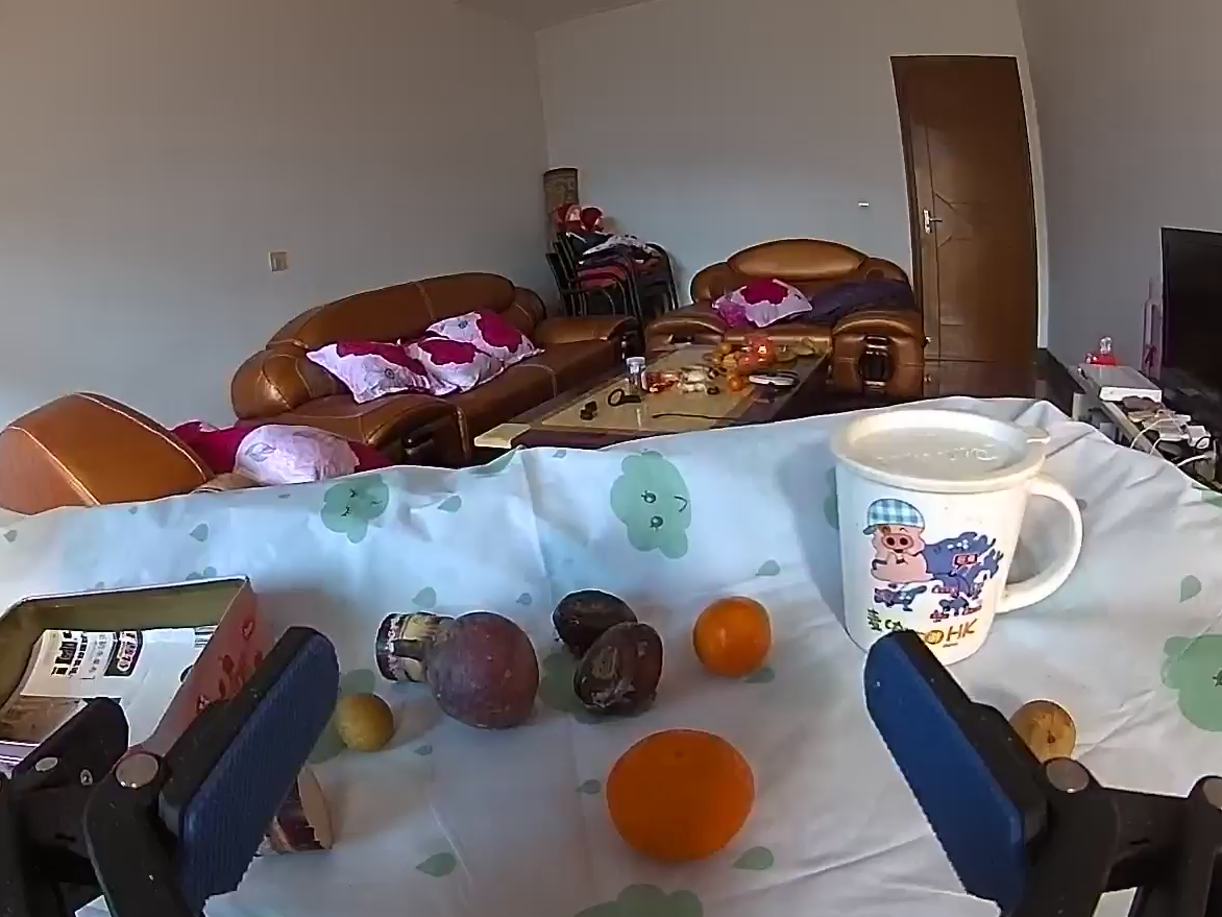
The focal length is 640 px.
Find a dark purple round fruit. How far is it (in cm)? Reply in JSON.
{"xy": [588, 613], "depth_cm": 29.7}
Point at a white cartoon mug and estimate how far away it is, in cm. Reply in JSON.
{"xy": [935, 486], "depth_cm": 21.5}
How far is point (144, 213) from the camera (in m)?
2.036
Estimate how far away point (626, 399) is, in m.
2.021
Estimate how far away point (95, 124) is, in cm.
173.8
